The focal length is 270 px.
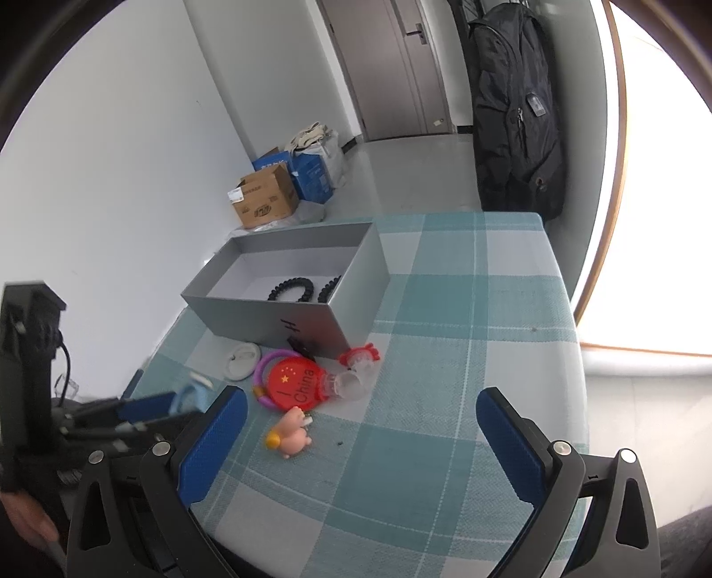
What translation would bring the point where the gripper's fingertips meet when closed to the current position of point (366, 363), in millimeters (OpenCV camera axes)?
(1, 1, 55)

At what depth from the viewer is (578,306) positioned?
1.175ft

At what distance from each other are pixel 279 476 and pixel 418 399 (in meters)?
0.108

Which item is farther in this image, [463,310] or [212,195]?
[212,195]

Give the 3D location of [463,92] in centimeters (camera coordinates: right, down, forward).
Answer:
(83.1, -179.2, 162.7)

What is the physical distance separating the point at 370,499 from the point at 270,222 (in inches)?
48.00

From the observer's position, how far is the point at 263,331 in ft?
0.705

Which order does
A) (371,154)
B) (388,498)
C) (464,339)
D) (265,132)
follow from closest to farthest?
(388,498) → (464,339) → (265,132) → (371,154)

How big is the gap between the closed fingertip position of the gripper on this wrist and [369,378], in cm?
6.3

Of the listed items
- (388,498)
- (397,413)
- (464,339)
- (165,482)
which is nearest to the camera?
(165,482)

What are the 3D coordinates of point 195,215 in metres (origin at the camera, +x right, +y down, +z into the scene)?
(-0.732, -0.406, 0.986)

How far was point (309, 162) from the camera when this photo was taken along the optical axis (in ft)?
4.140

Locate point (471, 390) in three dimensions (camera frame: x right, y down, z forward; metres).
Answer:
(0.070, 0.053, 0.161)

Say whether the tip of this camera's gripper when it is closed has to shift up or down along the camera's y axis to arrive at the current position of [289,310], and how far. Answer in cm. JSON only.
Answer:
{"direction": "up", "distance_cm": 3.5}

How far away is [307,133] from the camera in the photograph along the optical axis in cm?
126.2

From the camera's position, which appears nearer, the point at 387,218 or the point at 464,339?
the point at 464,339

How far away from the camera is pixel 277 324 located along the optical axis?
7.77 inches

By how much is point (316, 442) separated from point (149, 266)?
1074mm

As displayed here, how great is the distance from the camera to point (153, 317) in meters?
0.863

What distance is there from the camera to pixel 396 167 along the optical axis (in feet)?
5.252

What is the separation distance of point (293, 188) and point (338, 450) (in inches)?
50.13

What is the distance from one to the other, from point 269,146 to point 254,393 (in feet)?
5.307

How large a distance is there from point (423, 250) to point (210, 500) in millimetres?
299

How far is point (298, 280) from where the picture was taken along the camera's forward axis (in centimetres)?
28.3

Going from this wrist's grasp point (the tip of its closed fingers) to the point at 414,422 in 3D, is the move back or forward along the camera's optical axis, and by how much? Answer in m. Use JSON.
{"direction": "forward", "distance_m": 0.030}

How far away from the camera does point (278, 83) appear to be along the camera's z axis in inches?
49.36

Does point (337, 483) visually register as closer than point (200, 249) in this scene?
Yes
